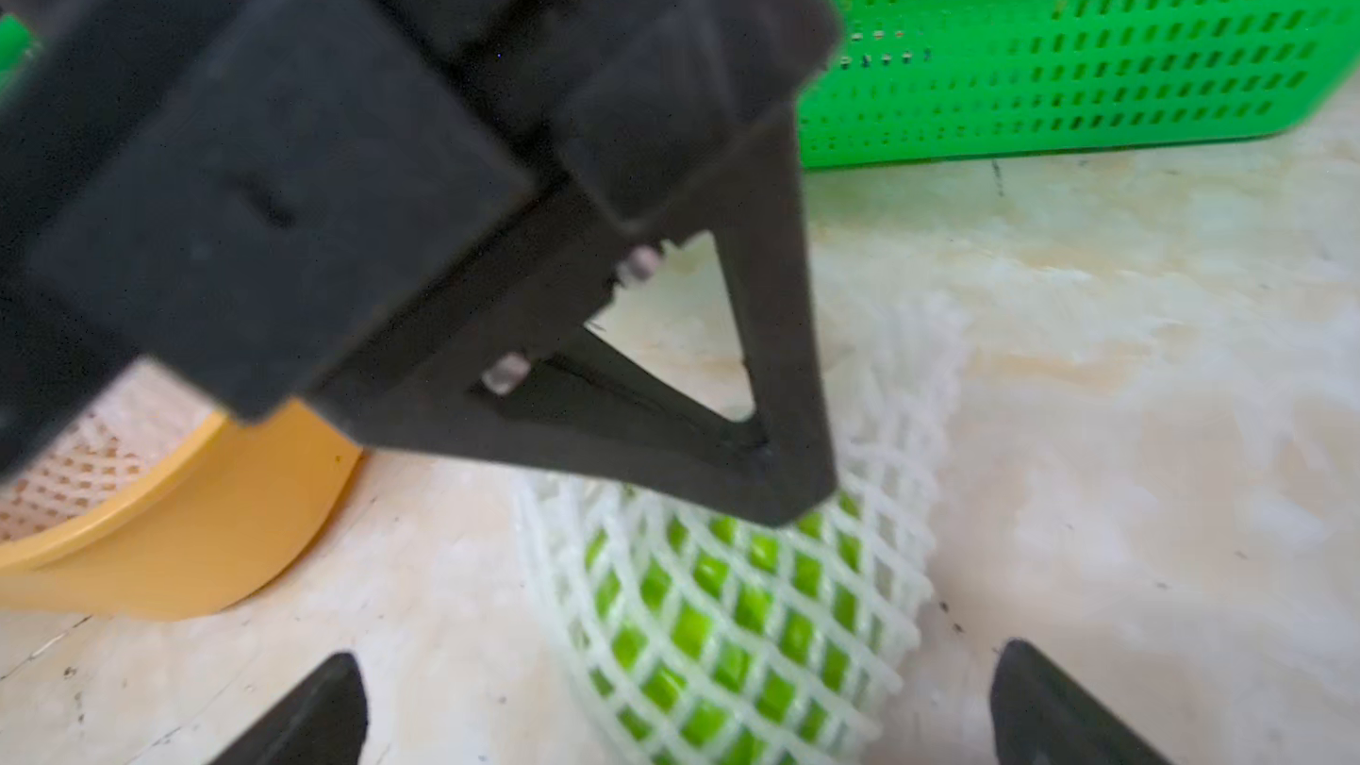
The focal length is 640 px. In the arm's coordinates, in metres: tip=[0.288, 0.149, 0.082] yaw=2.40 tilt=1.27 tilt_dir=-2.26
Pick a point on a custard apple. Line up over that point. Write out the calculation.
Custard apple: at (695, 718)
Going straight down, the gripper lands at: (694, 755)
Offset right in the picture ≈ 0.000 m
Offset up in the picture ≈ 0.006 m
Picture right, in the arm's axes = (cos(yaw), sin(yaw)) = (cos(2.40), sin(2.40)) = (-0.737, 0.675)
Picture up, in the arm's axes = (-sin(yaw), cos(yaw)) = (-0.675, -0.737)
Move = offset right × picture right + offset up × picture up = 0.000 × (-0.737, 0.675) + 0.006 × (-0.675, -0.737) = (-0.004, -0.004) m
Goal = tip + move = (0.288, 0.149) + (-0.004, -0.004) = (0.284, 0.145) m
Distance to move = √((-0.004)² + (-0.004)²) = 0.006 m
Already lined up (within 0.02 m)? 0.006 < 0.02, so yes
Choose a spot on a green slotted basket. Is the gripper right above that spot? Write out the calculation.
Green slotted basket: at (1127, 23)
Going straight down, the gripper lands at: (694, 755)
Offset right in the picture ≈ 0.158 m
Offset up in the picture ≈ 0.195 m
Picture right, in the arm's axes = (cos(yaw), sin(yaw)) = (cos(2.40), sin(2.40)) = (-0.737, 0.675)
Picture up, in the arm's axes = (-sin(yaw), cos(yaw)) = (-0.675, -0.737)
Move = offset right × picture right + offset up × picture up = 0.158 × (-0.737, 0.675) + 0.195 × (-0.675, -0.737) = (-0.248, -0.037) m
Goal = tip + move = (0.288, 0.149) + (-0.248, -0.037) = (0.040, 0.112) m
Distance to move = √((-0.248)² + (-0.037)²) = 0.251 m
Lined up (within 0.02 m)? 0.251 ≥ 0.02, so no
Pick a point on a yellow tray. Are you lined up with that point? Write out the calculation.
Yellow tray: at (195, 551)
Going straight down, the gripper lands at: (694, 755)
Offset right in the picture ≈ -0.133 m
Offset up in the picture ≈ 0.049 m
Picture right, in the arm's axes = (cos(yaw), sin(yaw)) = (cos(2.40), sin(2.40)) = (-0.737, 0.675)
Picture up, in the arm's axes = (-sin(yaw), cos(yaw)) = (-0.675, -0.737)
Move = offset right × picture right + offset up × picture up = -0.133 × (-0.737, 0.675) + 0.049 × (-0.675, -0.737) = (0.065, -0.126) m
Goal = tip + move = (0.288, 0.149) + (0.065, -0.126) = (0.353, 0.023) m
Distance to move = √(0.065² + (-0.126)²) = 0.142 m
Lined up (within 0.02 m)? 0.142 ≥ 0.02, so no
